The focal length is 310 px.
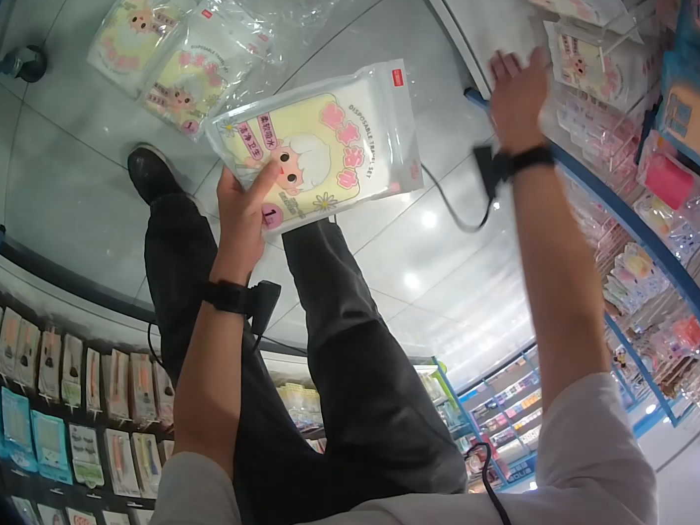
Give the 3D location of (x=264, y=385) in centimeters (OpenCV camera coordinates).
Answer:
(-15.5, 21.7, 49.4)

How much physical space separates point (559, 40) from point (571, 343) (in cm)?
62.6

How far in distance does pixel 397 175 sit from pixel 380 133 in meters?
0.065

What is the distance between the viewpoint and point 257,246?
0.379 metres

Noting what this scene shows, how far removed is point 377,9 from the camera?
503 mm

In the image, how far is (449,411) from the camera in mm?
2564

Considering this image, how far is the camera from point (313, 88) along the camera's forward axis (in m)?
0.314

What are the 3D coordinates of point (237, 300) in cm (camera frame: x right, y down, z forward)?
(-14.2, 4.9, 36.3)

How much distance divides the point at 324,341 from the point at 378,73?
0.424 m

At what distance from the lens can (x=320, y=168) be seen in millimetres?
355

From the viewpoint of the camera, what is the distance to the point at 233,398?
1.169 feet

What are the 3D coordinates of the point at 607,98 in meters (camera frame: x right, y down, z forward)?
(0.558, -0.351, 0.413)

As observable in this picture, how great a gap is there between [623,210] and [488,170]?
365mm

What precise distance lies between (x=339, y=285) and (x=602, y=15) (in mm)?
645

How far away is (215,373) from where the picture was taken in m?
0.342

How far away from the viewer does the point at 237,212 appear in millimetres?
344

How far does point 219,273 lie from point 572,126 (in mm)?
813

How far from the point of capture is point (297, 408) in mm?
1291
